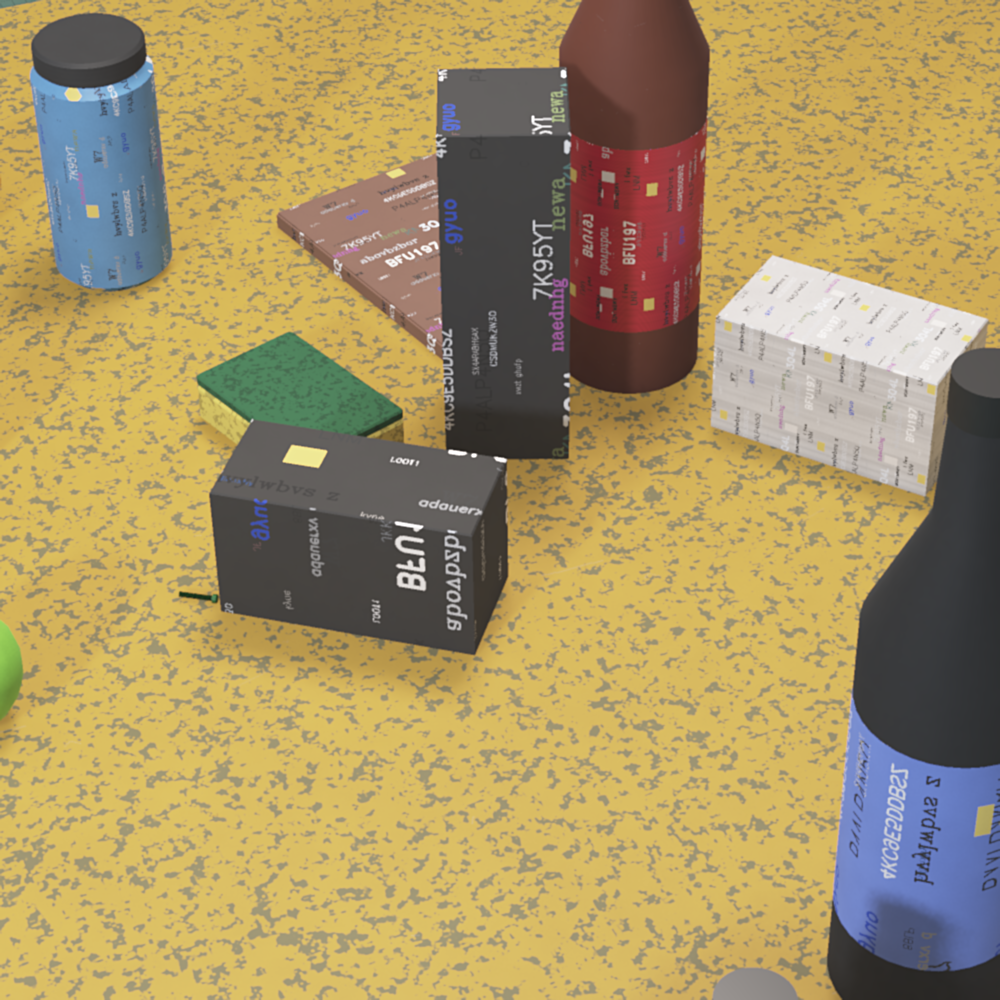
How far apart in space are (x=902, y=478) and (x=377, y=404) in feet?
0.889

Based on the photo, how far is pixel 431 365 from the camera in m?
1.428

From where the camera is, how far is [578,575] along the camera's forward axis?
4.219 feet

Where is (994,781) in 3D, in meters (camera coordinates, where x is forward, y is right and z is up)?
(0.968, 0.183, -0.104)

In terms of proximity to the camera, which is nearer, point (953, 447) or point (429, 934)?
point (953, 447)

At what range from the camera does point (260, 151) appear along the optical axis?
5.278 feet

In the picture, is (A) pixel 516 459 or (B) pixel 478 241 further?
(A) pixel 516 459

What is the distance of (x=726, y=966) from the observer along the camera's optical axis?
108.6 centimetres

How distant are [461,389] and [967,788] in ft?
1.449

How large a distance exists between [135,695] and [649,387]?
0.344 metres

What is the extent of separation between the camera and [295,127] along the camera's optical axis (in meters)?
1.631

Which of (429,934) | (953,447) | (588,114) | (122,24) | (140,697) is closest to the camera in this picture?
(953,447)

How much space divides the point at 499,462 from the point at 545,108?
173 millimetres

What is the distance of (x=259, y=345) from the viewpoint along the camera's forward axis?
139.5cm

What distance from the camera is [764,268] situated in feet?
4.495

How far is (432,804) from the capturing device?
116.3 cm

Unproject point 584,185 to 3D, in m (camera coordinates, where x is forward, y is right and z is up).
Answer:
(1.336, 0.043, 0.160)

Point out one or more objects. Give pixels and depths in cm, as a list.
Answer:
- box [505, 259]: 128.3 cm
